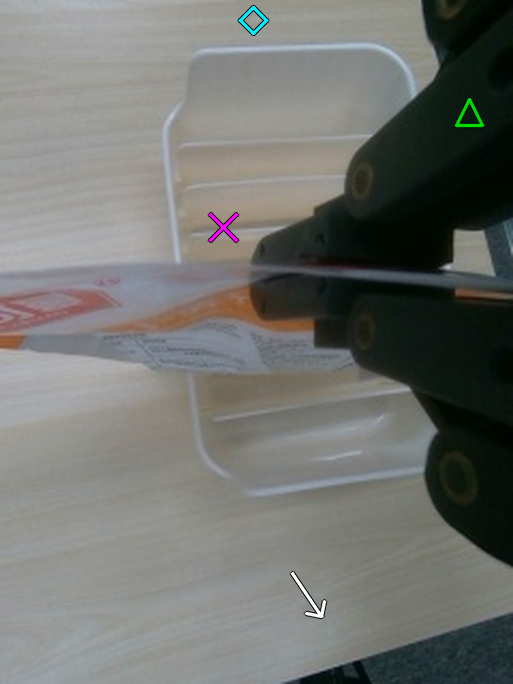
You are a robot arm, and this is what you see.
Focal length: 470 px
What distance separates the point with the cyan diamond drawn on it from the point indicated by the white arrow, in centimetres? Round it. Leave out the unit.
44
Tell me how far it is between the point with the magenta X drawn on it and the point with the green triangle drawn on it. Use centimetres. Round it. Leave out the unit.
29
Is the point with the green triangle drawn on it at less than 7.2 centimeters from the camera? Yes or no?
yes
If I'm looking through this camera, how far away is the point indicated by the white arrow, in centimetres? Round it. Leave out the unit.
31
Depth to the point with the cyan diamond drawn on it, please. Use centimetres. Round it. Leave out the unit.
35
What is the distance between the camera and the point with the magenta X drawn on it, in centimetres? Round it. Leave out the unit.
33
